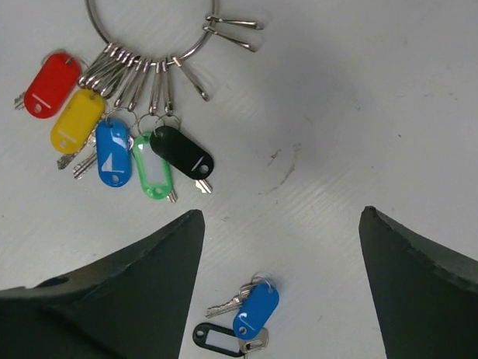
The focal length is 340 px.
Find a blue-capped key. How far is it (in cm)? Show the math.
Pixel: (259, 306)
Opposite edges: (238, 337), (271, 286)
Apparent size = √((271 − 238)² + (337 − 286)²) = 61 px
True size ≈ 4.9 cm
Depth = focal length × true size ÷ apparent size = 340 × 4.9 ÷ 61 = 27.3 cm
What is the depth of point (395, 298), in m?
0.11
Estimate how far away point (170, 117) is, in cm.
23.5
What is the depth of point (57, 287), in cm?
6.9
